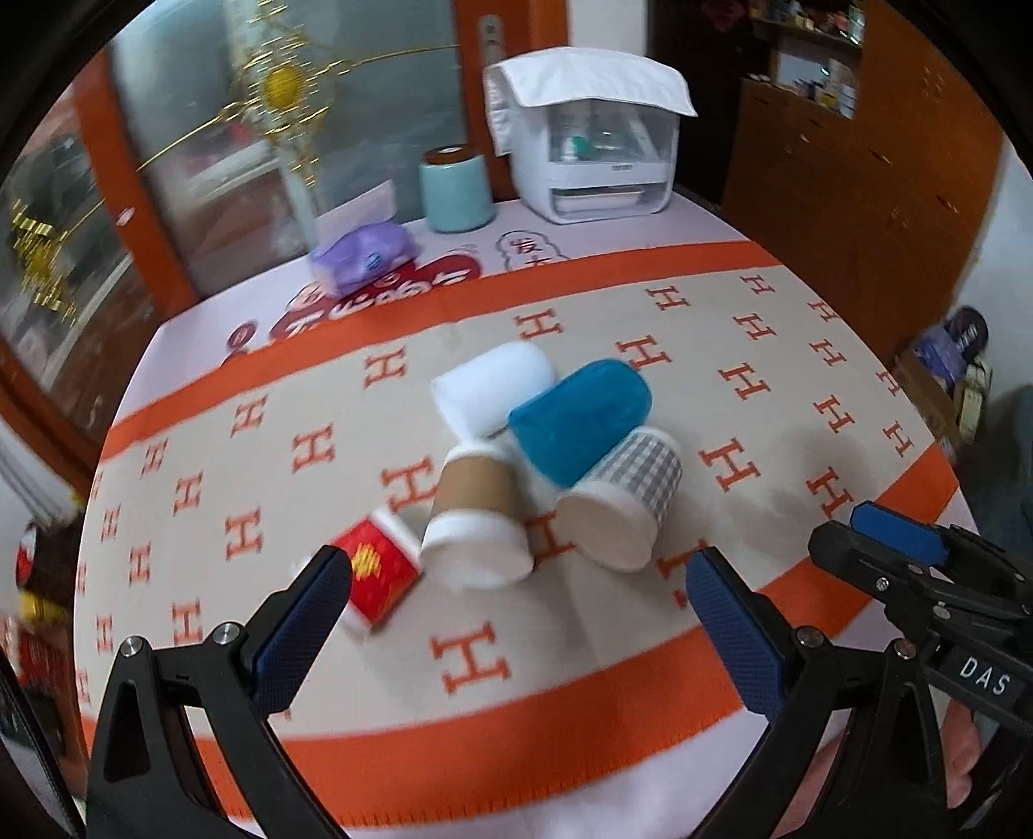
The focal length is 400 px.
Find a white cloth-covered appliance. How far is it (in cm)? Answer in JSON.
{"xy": [600, 161], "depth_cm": 47.8}
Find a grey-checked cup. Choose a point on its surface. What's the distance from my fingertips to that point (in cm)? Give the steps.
Where the fingertips would meet: pixel (513, 541), depth: about 13.1 cm
Grey-checked cup: pixel (626, 504), depth: about 22.7 cm
Forward = object depth - fingertip depth = 22.7 - 13.1 = 9.6 cm
Right of the fingertips: about 6.7 cm
Down from the fingertips: about 0.4 cm
Distance = sqrt(forward^2 + right^2 + down^2) = sqrt(9.6^2 + 6.7^2 + 0.4^2) = 11.7 cm
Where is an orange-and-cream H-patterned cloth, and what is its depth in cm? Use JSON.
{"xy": [742, 386], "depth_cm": 36.0}
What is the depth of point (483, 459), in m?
0.268
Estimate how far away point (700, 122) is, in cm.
178.1
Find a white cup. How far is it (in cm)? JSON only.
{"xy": [490, 386], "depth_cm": 30.6}
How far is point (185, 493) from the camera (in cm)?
32.2
